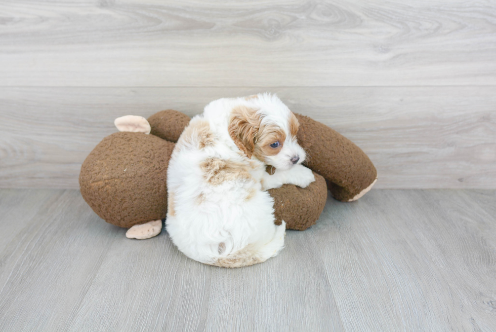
distance between the puppy at pixel (233,180) and the brown plush toy at pixel (150,152): 15.0 cm
lens-to-brown plush toy distance: 60.3 cm
the spot at pixel (444,177) or the spot at pixel (283,180) farther away: the spot at pixel (444,177)
the puppy at pixel (233,180) depth estimate: 53.2 cm
the spot at pixel (293,65) observed depth: 65.7 cm
the spot at pixel (293,65)–the spot at pixel (444,177) distance: 35.1 cm
the spot at pixel (42,277) camera distance: 54.6 cm
